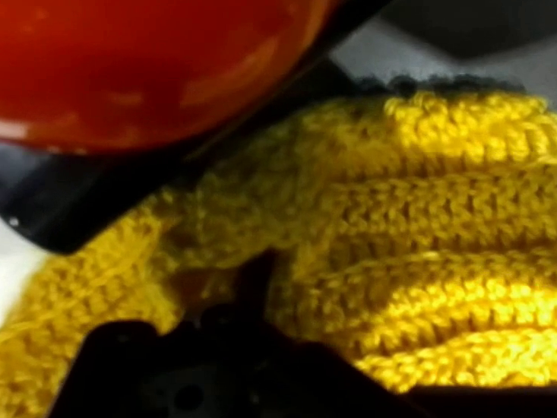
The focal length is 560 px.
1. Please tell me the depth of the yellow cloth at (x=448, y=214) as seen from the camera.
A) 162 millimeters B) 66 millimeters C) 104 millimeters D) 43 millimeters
A
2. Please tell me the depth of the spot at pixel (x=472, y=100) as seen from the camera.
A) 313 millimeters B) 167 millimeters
B
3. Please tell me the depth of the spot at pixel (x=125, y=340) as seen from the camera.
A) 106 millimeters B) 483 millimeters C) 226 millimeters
A
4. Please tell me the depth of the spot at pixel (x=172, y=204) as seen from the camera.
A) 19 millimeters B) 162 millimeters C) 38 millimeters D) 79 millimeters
B
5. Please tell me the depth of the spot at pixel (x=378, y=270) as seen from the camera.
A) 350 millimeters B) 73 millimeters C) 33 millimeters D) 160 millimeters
D
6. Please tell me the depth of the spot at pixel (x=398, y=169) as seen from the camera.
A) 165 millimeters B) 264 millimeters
A
